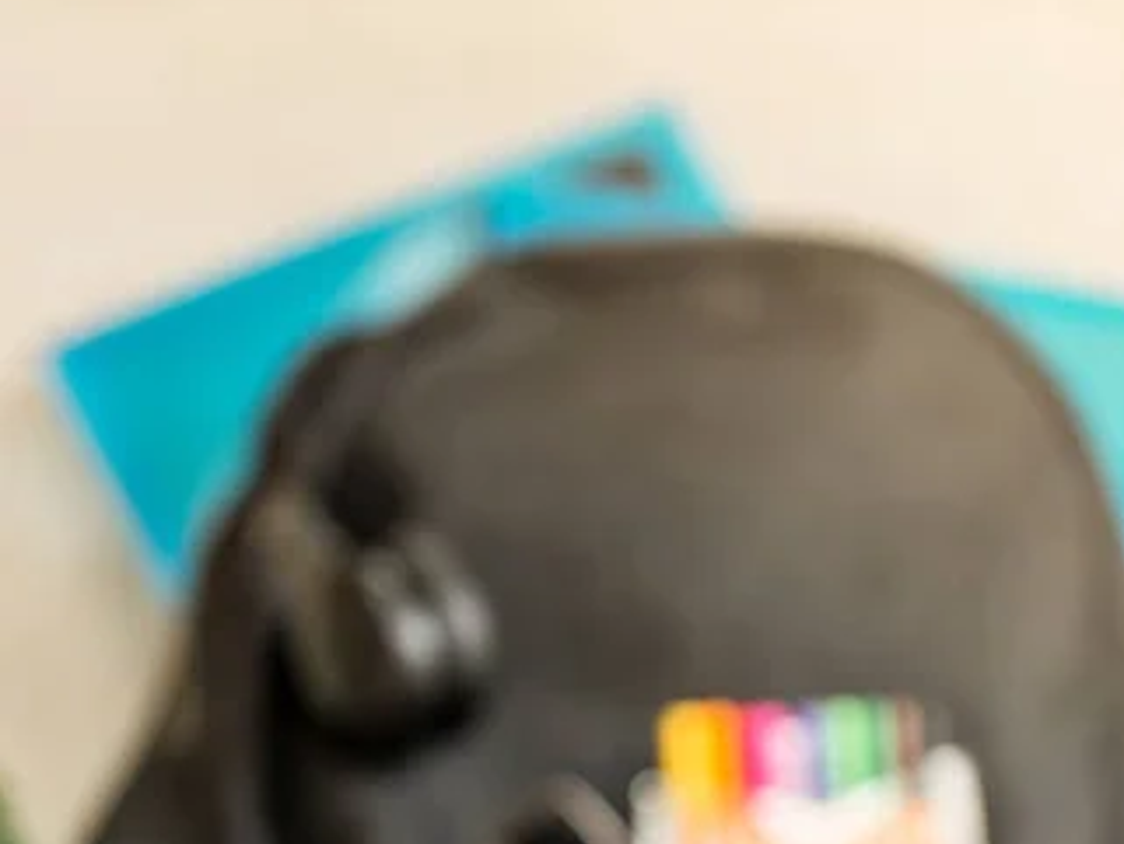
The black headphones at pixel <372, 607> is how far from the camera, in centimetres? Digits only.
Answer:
120.0
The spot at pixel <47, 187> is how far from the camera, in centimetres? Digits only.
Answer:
148.8
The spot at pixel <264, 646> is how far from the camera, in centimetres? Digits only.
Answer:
123.1
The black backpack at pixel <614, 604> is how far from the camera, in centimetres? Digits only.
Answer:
125.0
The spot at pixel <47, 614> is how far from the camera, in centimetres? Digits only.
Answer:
148.8
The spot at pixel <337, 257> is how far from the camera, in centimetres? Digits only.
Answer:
146.4
